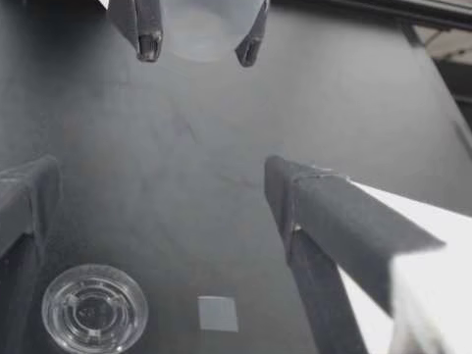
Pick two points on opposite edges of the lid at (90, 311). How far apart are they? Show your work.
Actual span ≈ 4.9 cm
Edges: (41, 311), (148, 311)
Span in pixels = 148 - 41 = 107 px
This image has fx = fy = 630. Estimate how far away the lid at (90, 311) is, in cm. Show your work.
Distance from the camera = focal length · actual span / span in pixels = 630 · 4.9 / 107 = 28.9 cm
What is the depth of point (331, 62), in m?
0.49
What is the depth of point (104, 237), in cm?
31.9
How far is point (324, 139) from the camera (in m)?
0.42
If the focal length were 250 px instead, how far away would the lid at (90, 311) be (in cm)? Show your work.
Distance from the camera = focal length · actual span / span in pixels = 250 · 4.9 / 107 = 11.4 cm
